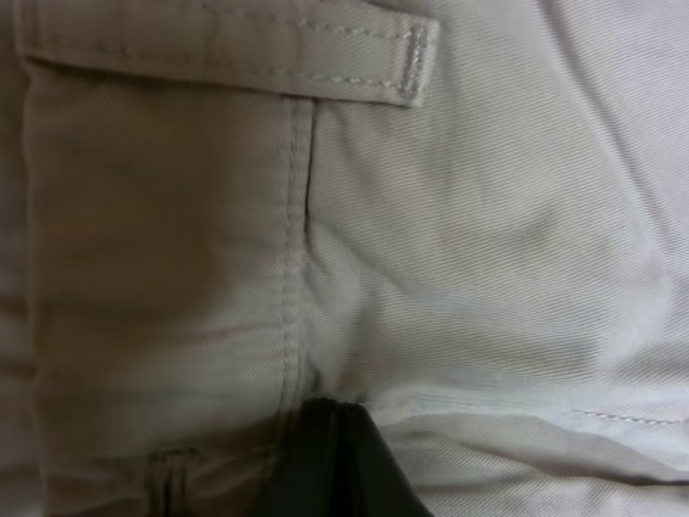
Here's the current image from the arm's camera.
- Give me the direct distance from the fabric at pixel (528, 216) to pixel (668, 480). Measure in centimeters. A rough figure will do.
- About 9 cm apart.
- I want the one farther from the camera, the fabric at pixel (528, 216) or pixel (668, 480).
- My answer is pixel (668, 480).
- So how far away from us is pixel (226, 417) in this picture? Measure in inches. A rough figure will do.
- Its depth is about 3 in.
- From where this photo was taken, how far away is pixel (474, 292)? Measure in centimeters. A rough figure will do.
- It's about 9 cm away.
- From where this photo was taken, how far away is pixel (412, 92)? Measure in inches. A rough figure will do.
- 3 in, roughly.
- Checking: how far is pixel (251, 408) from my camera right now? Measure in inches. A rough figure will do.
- The depth is 3 in.
